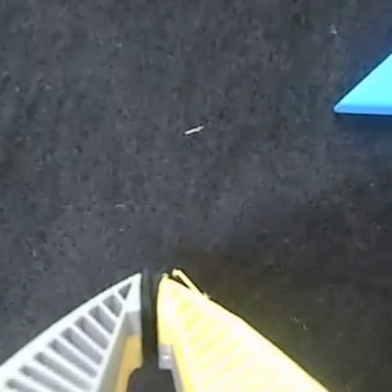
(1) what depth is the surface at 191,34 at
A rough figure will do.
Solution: 14 cm or so.
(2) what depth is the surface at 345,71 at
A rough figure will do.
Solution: 14 cm or so.
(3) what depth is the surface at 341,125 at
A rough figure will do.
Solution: 14 cm or so.
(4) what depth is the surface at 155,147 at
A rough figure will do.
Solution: 13 cm or so.
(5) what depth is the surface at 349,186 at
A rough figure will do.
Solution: 14 cm or so.
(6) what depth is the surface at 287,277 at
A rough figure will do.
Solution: 14 cm or so.
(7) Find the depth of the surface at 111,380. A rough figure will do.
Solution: 10 cm, roughly.
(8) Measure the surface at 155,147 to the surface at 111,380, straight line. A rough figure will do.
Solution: About 6 cm apart.
